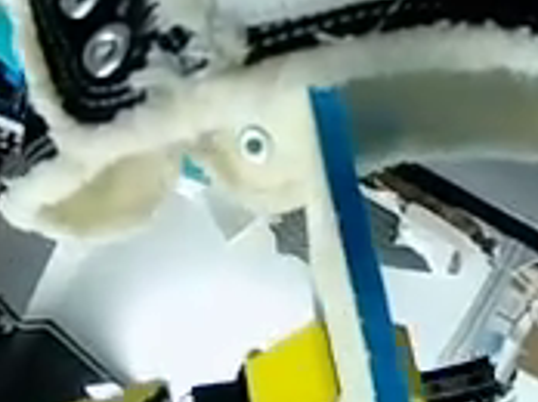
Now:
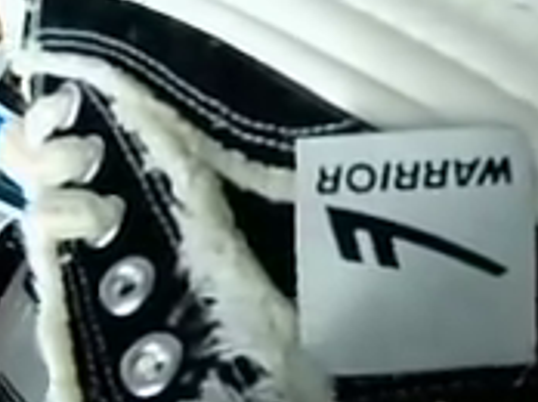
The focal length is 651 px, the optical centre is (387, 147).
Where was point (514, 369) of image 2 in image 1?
[391, 0]
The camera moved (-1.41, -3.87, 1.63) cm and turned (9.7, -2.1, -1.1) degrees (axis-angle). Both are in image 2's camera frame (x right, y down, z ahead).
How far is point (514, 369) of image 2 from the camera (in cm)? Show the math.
In image 1: (391, 0)
Lens distortion: too large to triangulate
Depth by eye: about 9.0 cm
